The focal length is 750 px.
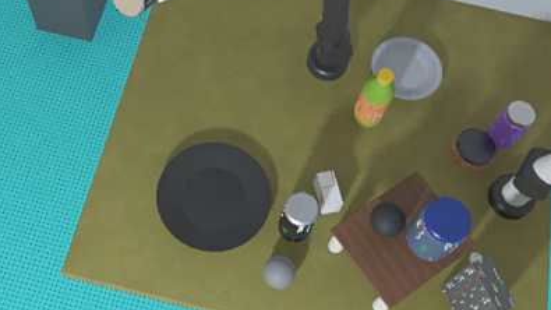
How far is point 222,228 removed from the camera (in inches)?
59.10

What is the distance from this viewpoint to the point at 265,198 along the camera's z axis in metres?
1.519

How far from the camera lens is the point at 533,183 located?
142.2 centimetres

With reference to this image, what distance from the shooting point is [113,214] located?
1.493 m

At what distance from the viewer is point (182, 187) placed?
5.000 feet

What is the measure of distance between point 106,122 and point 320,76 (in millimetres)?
1149

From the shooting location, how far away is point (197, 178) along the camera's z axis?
1.536m

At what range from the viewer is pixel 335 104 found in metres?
1.639

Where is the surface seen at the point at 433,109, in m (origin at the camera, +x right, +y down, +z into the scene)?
(0.346, -0.100, 1.658)

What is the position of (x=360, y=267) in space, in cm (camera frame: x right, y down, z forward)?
(15.5, 20.6, 139.9)

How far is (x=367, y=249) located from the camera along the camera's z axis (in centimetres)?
141.3

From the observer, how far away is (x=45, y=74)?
260.7 centimetres

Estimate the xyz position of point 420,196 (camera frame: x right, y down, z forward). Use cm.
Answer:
(27.9, 7.9, 146.5)

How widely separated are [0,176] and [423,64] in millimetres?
1483
